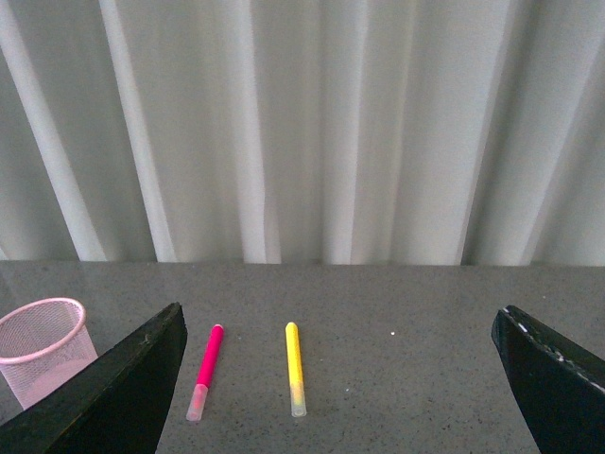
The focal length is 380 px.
Question: How distant is point (69, 263) from the pink pen at (206, 371)?
Answer: About 38.5 cm.

Question: How far is the pink pen at (206, 371) from where the picture was taken?
Answer: About 43.5 cm.

Question: Give me the depth of point (177, 132).
Answer: About 55.7 cm.

Question: Does point (247, 436) lie beyond 20 cm of the camera?
Answer: Yes.

Question: Give me the range from the camera to point (237, 268).
Answer: About 64.1 cm.

Question: Range to point (494, 288)?
Answer: About 58.3 cm.

Question: Estimate the distance from the camera to point (5, 284).
Answer: About 60.6 cm.

Question: Does point (69, 263) appear closer to the camera than point (269, 432) in this picture?
Answer: No.

